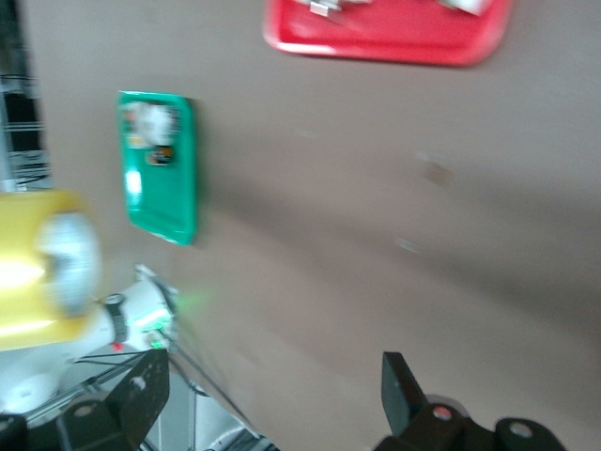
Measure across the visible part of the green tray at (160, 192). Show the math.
Actual size ≈ 33.2 cm
Edge pixels: (154, 93), (163, 237)
Size in pixels = sqrt((163 - 154)^2 + (237 - 93)^2) = 144 px
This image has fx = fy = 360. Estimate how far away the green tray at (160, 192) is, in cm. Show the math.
Depth = focal length * actual size / size in pixels = 360 * 33.2 / 144 = 83.0 cm
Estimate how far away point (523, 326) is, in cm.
46.6
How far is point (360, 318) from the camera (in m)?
0.622
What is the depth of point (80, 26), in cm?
96.7
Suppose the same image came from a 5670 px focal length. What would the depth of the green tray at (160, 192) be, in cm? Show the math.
Depth = focal length * actual size / size in pixels = 5670 * 33.2 / 144 = 1307.3 cm
